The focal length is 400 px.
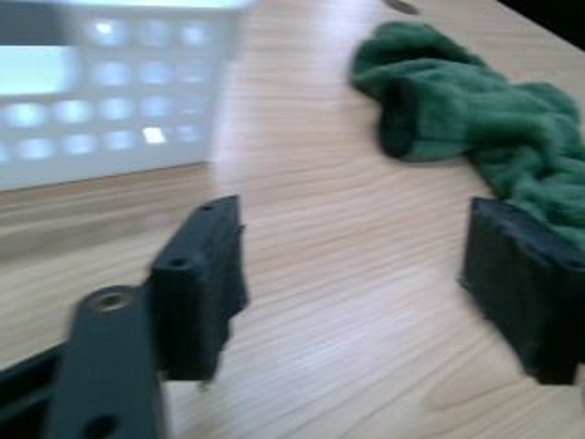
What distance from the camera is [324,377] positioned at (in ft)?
0.458

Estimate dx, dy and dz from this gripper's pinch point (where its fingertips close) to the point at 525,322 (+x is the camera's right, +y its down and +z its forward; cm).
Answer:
(3.0, 1.8, -3.5)

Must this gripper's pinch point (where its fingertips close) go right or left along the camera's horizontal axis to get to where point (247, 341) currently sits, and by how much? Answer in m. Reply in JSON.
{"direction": "left", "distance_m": 0.032}

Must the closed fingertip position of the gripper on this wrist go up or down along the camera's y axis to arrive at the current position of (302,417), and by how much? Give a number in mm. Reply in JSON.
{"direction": "down", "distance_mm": 63}

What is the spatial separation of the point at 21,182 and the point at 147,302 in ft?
0.434

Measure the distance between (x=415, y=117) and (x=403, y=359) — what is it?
0.143m

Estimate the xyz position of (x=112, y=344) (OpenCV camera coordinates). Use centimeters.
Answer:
(-2.7, 1.9, 6.0)

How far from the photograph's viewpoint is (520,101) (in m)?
0.250

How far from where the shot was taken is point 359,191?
0.706 feet

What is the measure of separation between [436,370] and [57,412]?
135 millimetres

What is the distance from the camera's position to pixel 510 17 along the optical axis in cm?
58.1

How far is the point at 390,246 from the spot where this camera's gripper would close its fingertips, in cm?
8.8

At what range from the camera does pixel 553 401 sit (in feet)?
0.493

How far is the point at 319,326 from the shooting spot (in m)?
0.153

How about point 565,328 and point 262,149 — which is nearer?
point 565,328

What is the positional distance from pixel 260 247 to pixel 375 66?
0.196 metres

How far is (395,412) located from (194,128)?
143mm

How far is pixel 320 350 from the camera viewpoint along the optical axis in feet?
0.481

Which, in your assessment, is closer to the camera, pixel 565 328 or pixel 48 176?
pixel 565 328

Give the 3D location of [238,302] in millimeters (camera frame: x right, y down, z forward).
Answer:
(-12, 19, 94)

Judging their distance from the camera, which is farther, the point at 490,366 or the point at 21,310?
the point at 490,366

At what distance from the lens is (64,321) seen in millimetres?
136

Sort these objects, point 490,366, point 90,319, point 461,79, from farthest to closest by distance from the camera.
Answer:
point 461,79
point 490,366
point 90,319

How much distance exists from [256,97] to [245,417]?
19.5 cm

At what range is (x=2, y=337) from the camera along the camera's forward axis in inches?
5.05

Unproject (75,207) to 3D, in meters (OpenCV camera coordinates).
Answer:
(-0.089, -0.005, 0.168)

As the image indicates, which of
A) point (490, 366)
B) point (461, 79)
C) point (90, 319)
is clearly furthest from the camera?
point (461, 79)
